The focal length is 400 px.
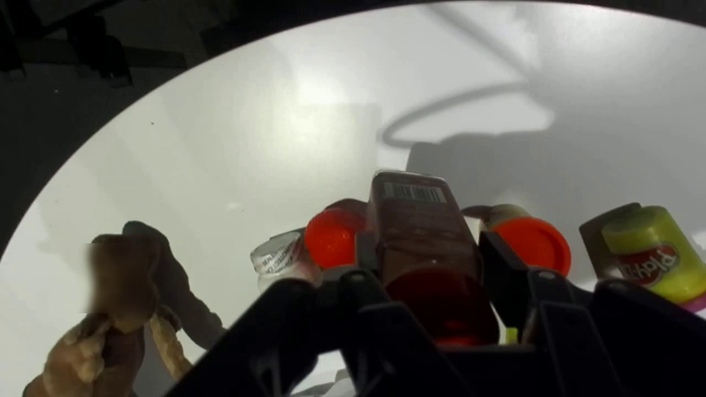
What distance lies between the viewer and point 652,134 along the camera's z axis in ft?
0.839

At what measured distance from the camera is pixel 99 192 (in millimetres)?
334

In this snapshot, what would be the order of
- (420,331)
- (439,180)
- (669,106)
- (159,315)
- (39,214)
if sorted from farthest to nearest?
(39,214) → (159,315) → (669,106) → (439,180) → (420,331)

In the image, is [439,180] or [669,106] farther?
[669,106]

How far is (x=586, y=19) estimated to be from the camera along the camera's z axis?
243mm

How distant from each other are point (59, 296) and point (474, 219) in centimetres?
37.4

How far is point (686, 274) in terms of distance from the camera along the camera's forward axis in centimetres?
23.4

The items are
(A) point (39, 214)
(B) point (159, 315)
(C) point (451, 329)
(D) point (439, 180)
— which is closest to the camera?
(C) point (451, 329)

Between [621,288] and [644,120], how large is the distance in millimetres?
189

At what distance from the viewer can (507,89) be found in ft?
0.858

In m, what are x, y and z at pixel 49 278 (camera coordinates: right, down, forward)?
(-0.278, 0.070, 0.368)

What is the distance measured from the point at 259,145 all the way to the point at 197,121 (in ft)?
0.165

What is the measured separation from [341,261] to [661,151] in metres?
0.217

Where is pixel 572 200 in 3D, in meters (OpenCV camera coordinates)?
(0.148, 0.000, 0.276)

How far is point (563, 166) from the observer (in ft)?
0.885

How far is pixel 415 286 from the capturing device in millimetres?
135

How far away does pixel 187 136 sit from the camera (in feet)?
1.007

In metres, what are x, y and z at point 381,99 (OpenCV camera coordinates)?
(0.018, -0.069, 0.276)

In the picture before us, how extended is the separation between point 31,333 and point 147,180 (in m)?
0.217

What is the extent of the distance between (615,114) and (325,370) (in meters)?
0.292

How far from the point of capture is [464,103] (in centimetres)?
26.8

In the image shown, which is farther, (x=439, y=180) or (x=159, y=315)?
(x=159, y=315)

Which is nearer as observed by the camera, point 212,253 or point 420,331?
point 420,331
